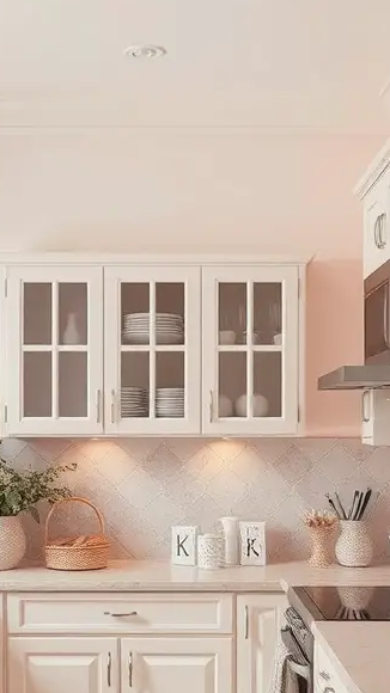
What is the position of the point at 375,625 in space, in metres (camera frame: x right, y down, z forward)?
(0.52, 0.81, 2.83)

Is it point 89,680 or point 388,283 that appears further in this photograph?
point 89,680

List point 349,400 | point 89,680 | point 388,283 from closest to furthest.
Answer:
point 388,283
point 89,680
point 349,400

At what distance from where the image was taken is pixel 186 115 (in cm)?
451

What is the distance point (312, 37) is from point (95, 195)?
4.02 feet

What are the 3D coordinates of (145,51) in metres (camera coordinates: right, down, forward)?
(-0.19, -1.13, 3.92)

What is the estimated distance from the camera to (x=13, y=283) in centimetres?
419

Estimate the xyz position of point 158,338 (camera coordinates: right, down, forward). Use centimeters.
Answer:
(-16, -3, 420)

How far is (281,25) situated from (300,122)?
0.88m

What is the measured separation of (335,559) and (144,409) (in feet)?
3.51

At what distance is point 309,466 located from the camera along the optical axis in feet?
14.7

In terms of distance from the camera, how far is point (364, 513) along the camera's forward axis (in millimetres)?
4288

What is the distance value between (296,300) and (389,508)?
1.06 m

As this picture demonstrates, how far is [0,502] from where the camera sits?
4.12 metres

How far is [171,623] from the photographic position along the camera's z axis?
12.6 feet

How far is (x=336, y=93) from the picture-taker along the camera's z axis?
4377mm

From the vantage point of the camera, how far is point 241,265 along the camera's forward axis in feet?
13.9

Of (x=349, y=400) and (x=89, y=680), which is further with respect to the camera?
(x=349, y=400)

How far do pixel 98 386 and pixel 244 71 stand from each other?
141cm

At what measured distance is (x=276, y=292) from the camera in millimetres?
4246

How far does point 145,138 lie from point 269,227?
0.69 metres

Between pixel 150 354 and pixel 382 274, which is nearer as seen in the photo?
pixel 382 274

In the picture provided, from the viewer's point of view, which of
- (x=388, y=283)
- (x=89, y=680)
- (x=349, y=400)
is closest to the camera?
(x=388, y=283)
